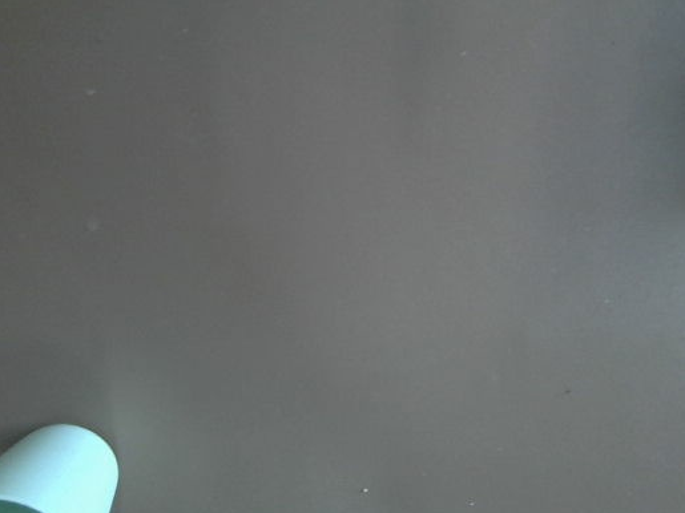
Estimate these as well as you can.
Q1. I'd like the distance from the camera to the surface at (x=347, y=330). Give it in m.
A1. Close to 0.340 meters.

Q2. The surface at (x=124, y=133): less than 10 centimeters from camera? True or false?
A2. false

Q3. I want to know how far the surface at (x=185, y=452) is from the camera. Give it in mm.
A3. Roughly 352 millimeters.

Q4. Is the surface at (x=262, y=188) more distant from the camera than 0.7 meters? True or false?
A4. false

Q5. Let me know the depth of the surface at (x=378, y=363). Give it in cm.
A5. I'd estimate 34.6 centimeters.

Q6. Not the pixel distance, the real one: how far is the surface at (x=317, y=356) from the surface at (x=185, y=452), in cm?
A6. 9.3 centimeters or so.

